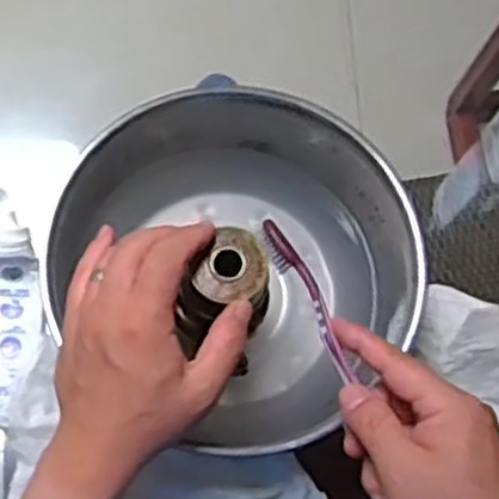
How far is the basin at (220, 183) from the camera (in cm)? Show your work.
Endpoints: (45, 272), (428, 274)
True span: about 26.5 cm
Span in pixels = sqrt((428 - 45)^2 + (274 - 272)^2) = 383 px
Focal length: about 860 px
Depth = focal length * true span / span in pixels = 860 * 26.5 / 383 = 59.5 cm
